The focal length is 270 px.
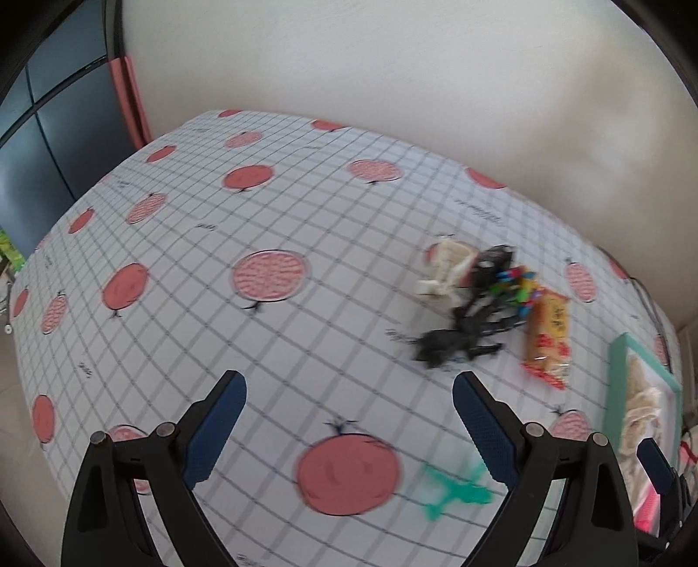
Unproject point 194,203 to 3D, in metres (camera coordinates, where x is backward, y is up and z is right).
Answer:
(-0.297, 0.129, -0.203)

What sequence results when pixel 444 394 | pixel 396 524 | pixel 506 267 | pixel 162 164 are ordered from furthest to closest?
pixel 162 164 > pixel 506 267 > pixel 444 394 > pixel 396 524

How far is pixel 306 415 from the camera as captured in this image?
177mm

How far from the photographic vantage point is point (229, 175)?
0.329 m

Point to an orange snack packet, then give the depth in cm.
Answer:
(549,336), 18.7 cm

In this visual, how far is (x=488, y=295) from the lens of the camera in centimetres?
22.3

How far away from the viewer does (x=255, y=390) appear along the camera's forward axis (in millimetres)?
183

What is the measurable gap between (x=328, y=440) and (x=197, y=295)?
0.563ft

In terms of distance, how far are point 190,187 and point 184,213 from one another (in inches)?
2.54

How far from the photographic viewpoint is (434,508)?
14.0 centimetres

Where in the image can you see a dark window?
[39, 144]

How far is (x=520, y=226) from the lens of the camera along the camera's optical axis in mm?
300

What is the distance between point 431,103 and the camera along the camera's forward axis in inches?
14.49

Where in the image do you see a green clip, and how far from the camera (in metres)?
(454, 493), 0.146 metres

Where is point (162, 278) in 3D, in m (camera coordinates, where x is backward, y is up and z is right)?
(-0.232, 0.023, -0.194)

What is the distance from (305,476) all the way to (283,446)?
0.026m

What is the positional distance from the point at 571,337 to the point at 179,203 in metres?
0.513

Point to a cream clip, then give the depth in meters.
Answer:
(447,268), 0.190 meters

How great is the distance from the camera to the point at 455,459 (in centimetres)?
16.0

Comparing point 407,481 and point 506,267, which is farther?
point 506,267

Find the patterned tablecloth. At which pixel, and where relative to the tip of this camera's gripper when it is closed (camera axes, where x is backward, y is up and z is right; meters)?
(279, 227), offset (-0.142, 0.112, -0.073)

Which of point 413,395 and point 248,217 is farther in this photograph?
point 248,217
